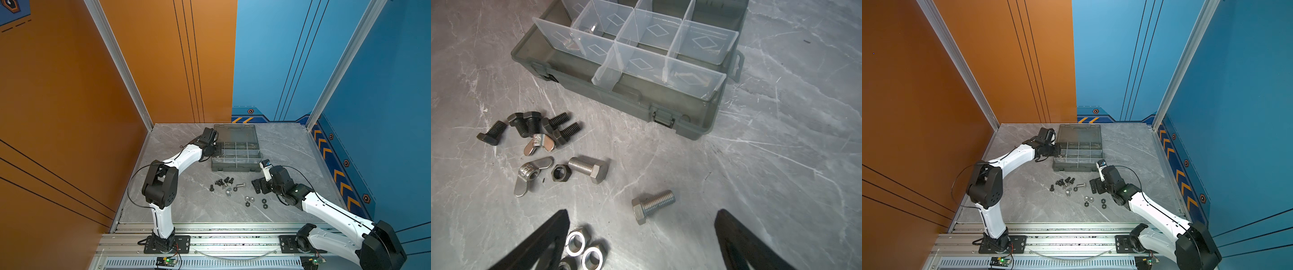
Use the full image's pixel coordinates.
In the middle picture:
To be level with the black hex nut located at (560,173), the gripper must still advance 101 millimeters.
The lateral correction needed for the black hex nut located at (560,173) is to the left.
